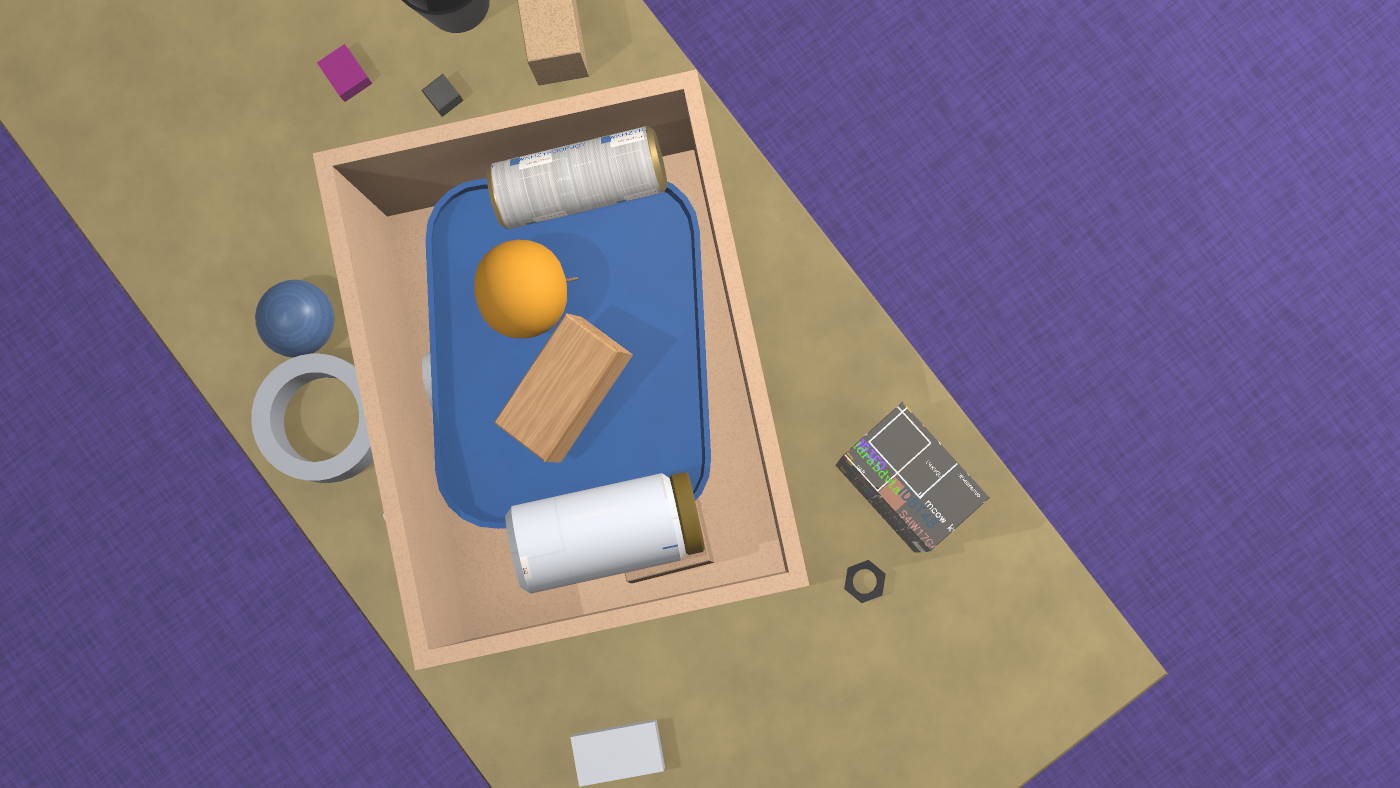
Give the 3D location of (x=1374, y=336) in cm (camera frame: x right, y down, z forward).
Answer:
(82.5, -7.0, 236.3)

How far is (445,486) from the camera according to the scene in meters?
1.540

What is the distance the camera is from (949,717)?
1.639 metres

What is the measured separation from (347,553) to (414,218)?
11.69 inches

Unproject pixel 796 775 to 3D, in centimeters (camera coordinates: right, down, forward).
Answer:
(8.2, 32.4, 163.9)

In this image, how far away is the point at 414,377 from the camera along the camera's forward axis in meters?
1.648

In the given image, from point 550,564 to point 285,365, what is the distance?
331 millimetres

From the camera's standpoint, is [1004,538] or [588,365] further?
[1004,538]

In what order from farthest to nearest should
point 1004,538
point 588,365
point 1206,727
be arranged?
point 1206,727, point 1004,538, point 588,365

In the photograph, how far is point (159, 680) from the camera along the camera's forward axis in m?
2.374

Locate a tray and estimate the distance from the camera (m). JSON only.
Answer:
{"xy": [611, 292], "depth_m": 1.565}

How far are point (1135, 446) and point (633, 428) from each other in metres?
0.993

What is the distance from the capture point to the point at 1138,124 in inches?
94.29

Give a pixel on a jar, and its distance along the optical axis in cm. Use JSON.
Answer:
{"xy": [603, 531], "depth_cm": 146.1}

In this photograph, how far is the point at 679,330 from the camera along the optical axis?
61.78 inches

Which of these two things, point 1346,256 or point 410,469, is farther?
point 1346,256

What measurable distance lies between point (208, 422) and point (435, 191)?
0.884 m

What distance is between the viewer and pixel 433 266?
1.549m

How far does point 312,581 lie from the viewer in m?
2.379
